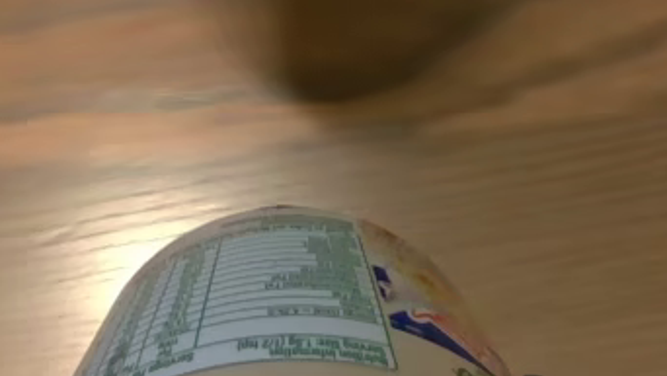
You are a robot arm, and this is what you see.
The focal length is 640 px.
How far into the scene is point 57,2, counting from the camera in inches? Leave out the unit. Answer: 6.8
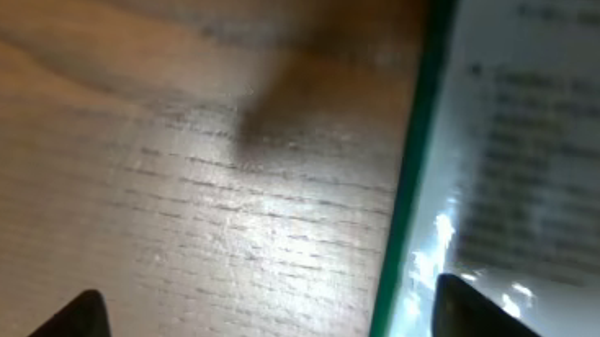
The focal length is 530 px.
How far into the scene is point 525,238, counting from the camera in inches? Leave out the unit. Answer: 4.4
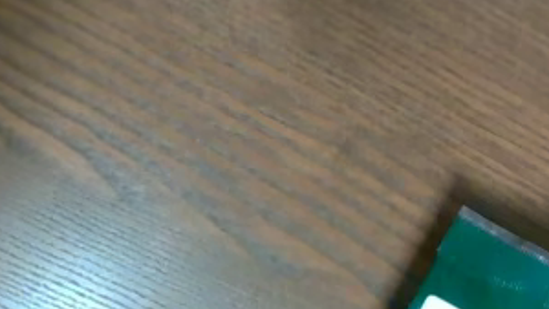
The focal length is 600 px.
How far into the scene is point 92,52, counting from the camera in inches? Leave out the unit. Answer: 11.8
